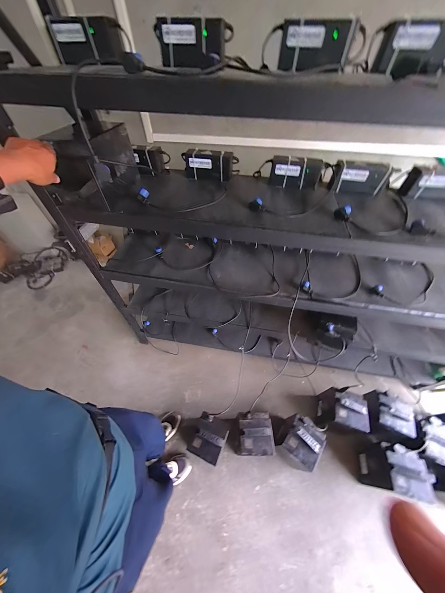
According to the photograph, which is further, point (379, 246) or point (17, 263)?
point (17, 263)

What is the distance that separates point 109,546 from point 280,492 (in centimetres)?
104.2

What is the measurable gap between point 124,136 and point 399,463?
1.668m

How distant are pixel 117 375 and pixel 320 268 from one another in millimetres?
1367

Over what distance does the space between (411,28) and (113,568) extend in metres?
1.173

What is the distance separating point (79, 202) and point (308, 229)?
0.702 meters

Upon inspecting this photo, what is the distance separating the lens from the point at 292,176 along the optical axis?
0.734m

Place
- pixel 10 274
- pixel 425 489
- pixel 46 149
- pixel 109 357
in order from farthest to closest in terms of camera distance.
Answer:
pixel 10 274 > pixel 109 357 > pixel 425 489 > pixel 46 149

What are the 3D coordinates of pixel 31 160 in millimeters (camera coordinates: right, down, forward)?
(-400, -285, 411)

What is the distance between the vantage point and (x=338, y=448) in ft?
3.479

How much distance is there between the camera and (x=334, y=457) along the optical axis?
3.440ft

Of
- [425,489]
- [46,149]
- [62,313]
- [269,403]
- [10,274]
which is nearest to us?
[46,149]

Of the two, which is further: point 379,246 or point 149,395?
point 149,395

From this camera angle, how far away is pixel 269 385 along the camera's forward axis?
4.200 feet

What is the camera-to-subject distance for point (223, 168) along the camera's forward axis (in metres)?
0.749

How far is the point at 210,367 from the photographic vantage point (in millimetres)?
1331

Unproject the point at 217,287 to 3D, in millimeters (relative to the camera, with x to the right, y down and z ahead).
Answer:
(-20, -40, 838)

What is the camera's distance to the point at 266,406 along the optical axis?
47.96 inches

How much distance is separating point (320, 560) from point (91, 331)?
1799mm

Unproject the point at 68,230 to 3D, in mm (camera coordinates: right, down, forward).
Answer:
(-579, -247, 738)

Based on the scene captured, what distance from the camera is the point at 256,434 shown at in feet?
2.923

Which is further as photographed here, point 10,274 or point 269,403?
point 10,274

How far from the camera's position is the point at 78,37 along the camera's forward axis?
0.557 meters
